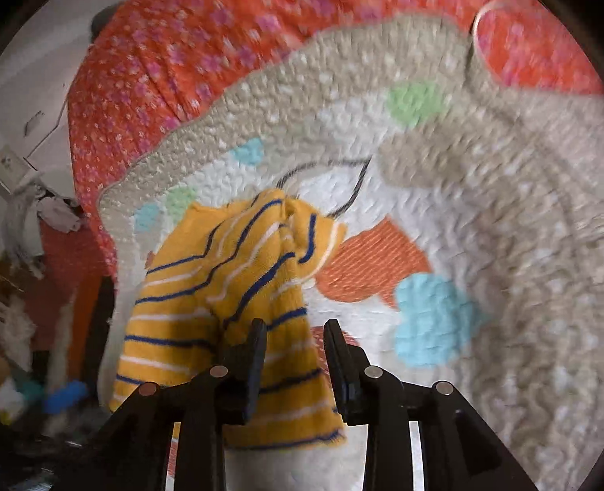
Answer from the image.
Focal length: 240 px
**I'm trying to tell which is farther from the camera, the point at (311, 136) or the point at (120, 253).**
the point at (120, 253)

**Determine whether the point at (367, 408) or the point at (467, 180) is closer to the camera.**
the point at (367, 408)

**How far back from the point at (416, 246) is the point at (176, 144) along the optical axis? No need to be exact.**
130 millimeters

**Estimate the real-world distance between the point at (120, 253) and the point at (311, 136). No need to be exact.**
547 millimeters

**Less than 620 millimeters between the lens and the point at (161, 148)? Return a boolean.**
true

